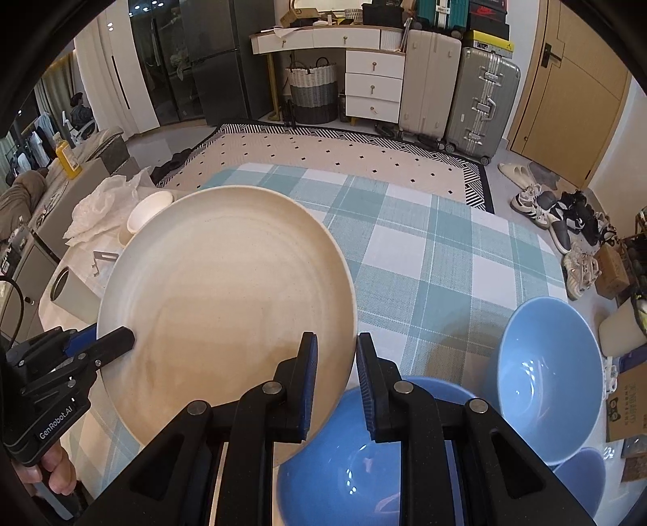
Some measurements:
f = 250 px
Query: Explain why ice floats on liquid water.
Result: Ice floats because water expands as it freezes, making ice less dense than liquid water.
Query: what is distance of the table at 445,259 to the camera
[inches] Return JSON.
Result: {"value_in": 13.8}
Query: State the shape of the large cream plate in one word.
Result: Round
Query: Estimate how far from the lens the spot at 271,146 is. [inches] Return JSON.
Result: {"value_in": 60.7}
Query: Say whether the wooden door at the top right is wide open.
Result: No, it is shut.
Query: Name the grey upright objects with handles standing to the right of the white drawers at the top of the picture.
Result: Suitcases
